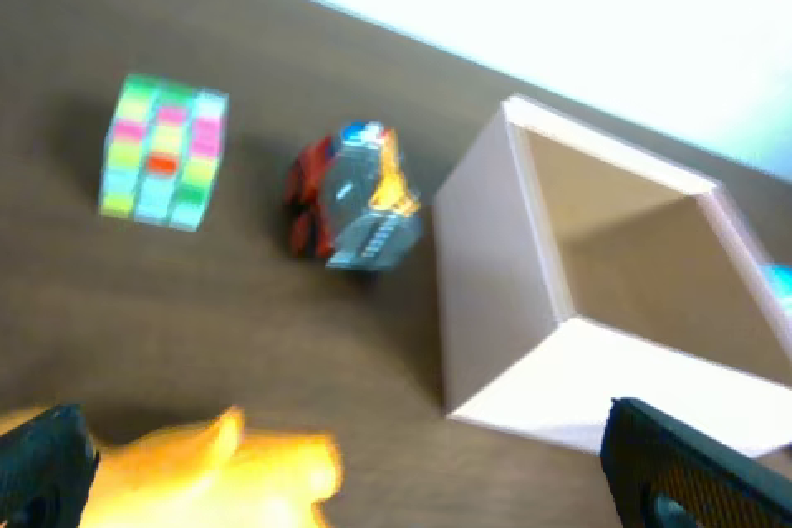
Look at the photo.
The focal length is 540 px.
Q1. What's nearer the fingertips, the yellow toy animal @ (209, 479) or the multicoloured puzzle cube @ (169, 121)?
A1. The yellow toy animal.

